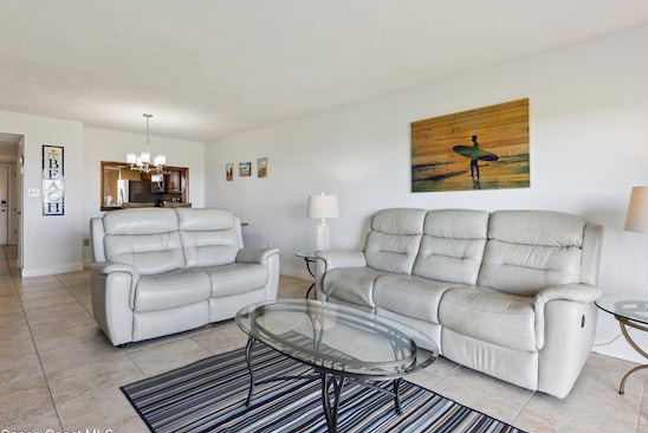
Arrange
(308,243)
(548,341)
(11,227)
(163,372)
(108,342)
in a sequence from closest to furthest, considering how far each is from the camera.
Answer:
(548,341), (163,372), (108,342), (308,243), (11,227)

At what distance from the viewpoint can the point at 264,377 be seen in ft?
7.30

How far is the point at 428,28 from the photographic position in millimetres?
2458

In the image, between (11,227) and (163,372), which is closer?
(163,372)

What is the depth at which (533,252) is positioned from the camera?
2.55 m

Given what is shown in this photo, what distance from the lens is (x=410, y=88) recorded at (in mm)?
3702

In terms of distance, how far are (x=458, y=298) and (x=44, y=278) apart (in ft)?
18.4

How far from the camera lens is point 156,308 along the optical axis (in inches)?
107

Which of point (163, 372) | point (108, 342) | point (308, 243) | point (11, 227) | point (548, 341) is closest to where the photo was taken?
point (548, 341)

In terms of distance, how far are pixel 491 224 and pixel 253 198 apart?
13.4 feet

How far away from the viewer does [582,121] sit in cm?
262

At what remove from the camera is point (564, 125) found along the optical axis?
2.70 m

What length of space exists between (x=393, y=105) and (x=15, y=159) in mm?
8928

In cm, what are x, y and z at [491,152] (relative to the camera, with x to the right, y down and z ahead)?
(152, -59, 309)

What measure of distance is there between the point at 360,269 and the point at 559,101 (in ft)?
7.22

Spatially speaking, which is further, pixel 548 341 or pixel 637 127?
pixel 637 127

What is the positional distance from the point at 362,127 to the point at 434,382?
2.97 meters

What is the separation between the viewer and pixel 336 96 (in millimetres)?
4062

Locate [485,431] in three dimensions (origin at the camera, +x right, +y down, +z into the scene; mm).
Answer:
(786, 1041, 1705)

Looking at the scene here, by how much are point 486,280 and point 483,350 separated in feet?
2.07

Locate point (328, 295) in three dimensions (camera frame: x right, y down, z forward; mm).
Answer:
(42, 727, 3247)

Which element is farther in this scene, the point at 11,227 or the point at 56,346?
the point at 11,227

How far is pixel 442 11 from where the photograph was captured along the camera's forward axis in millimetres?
2219
